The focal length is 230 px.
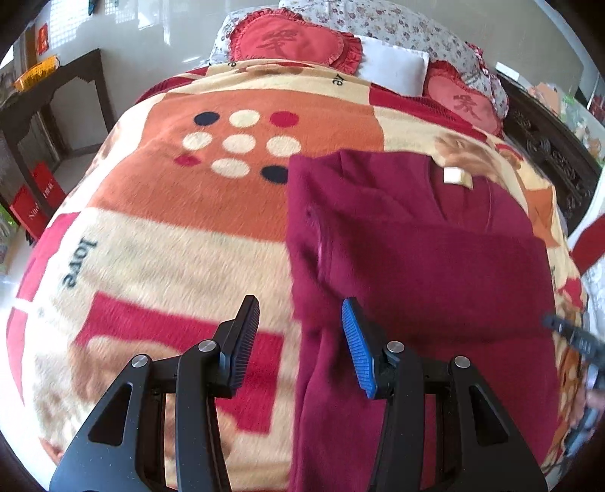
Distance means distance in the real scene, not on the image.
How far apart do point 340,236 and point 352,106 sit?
0.237 metres

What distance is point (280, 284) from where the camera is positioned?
0.182m

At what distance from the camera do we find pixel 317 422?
11.8 cm

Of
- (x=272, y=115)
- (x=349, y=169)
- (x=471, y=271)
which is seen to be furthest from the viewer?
(x=272, y=115)

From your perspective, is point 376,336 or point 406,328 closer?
point 376,336

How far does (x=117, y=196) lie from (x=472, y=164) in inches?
17.31

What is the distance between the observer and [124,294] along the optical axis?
150 millimetres

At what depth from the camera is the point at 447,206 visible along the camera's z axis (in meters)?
0.227

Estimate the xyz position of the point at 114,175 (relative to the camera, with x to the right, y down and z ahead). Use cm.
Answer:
(-21.9, -8.6, 20.2)

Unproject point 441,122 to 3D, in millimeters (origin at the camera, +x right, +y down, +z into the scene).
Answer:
(254, -224, 315)

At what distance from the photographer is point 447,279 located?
166 millimetres

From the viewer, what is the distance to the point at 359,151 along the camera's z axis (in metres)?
0.233

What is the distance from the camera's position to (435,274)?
168 millimetres

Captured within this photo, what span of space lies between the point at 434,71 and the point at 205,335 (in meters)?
1.058

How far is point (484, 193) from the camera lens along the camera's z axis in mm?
227

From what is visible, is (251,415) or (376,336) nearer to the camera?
(376,336)

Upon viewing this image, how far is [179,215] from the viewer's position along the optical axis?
195 millimetres

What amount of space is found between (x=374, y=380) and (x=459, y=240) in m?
0.191

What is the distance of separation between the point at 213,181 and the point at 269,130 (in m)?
0.094

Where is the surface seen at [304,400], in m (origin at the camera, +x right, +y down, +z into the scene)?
(0.003, 0.099, 0.128)

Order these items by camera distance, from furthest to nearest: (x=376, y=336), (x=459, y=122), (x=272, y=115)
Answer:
(x=459, y=122), (x=272, y=115), (x=376, y=336)

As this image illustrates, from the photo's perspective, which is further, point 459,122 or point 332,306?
point 459,122

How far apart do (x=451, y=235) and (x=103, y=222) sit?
0.343 metres
